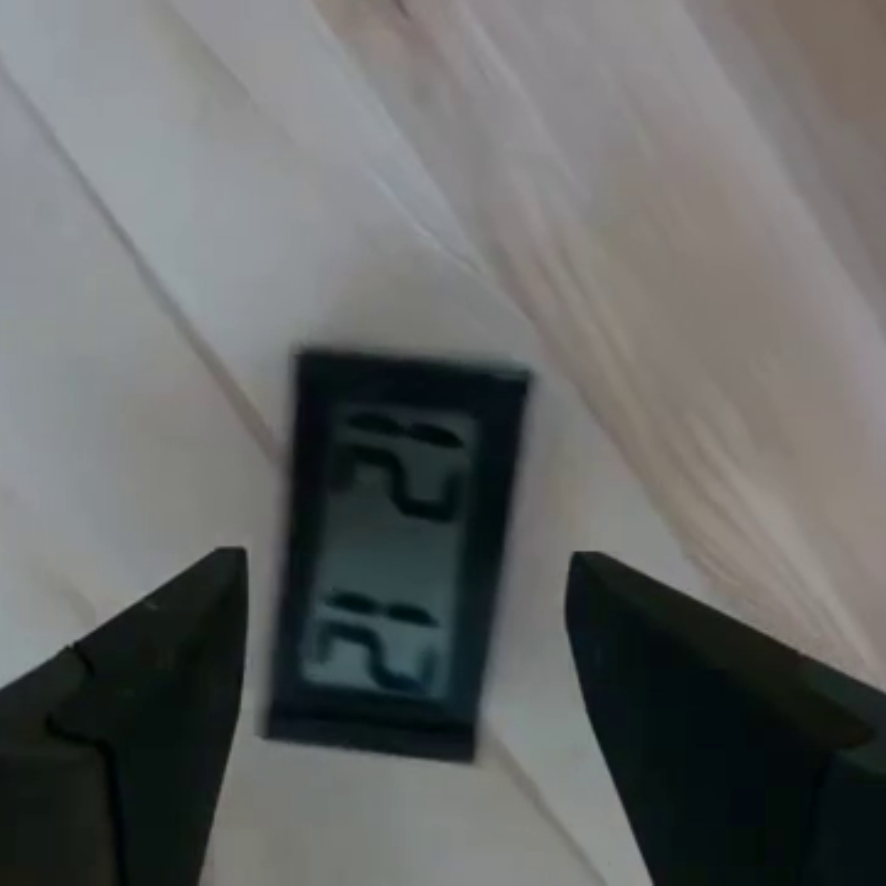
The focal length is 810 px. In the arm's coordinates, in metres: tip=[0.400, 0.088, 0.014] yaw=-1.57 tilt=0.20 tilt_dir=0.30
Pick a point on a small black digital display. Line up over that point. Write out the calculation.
Small black digital display: pixel (395, 579)
Where the gripper would land: (409, 558)
Error right in the image ≈ -0.002 m
Error up in the image ≈ -0.004 m
Image right, in the arm's axes = (cos(yaw), sin(yaw)) = (cos(-1.57), sin(-1.57)) = (0.001, -1.000)
Image up, in the arm's axes = (-sin(yaw), cos(yaw)) = (1.000, 0.001)
Move = error right × image right + error up × image up = -0.002 × (0.001, -1.000) + (-0.004) × (1.000, 0.001) = (-0.004, 0.002) m
Target = tip + move = (0.400, 0.088) + (-0.004, 0.002) = (0.396, 0.090) m
Distance to move = √((-0.004)² + 0.002²) = 0.004 m
Lined up before the move (within 0.02 m)? 0.004 < 0.02, so yes
